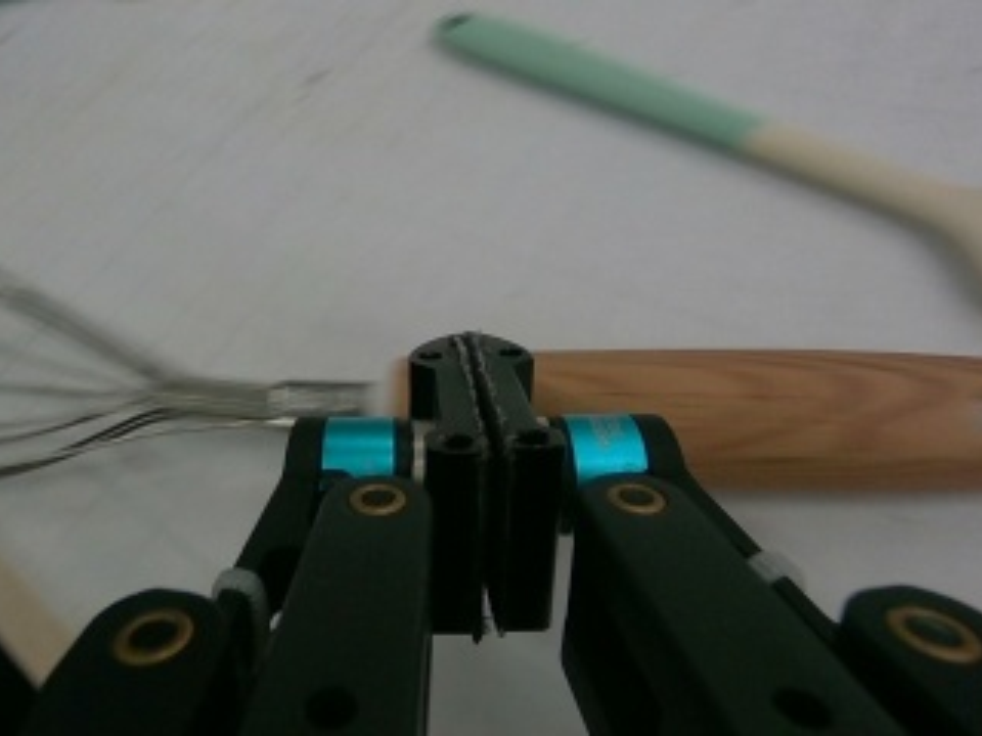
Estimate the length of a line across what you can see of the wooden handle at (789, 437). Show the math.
Real size ≈ 2.2 cm
Endpoints: (789, 490), (791, 352)
Size in the image = √((791 - 789)² + (490 - 352)²) = 138 px
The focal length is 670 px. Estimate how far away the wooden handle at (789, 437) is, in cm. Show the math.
Distance from the camera = focal length × real size / size in the image = 670 × 2.2 / 138 = 10.7 cm
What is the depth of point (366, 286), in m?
0.163
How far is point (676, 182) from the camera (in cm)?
15.5
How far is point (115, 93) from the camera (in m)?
0.247
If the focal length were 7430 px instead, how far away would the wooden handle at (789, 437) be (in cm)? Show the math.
Distance from the camera = focal length × real size / size in the image = 7430 × 2.2 / 138 = 118.4 cm
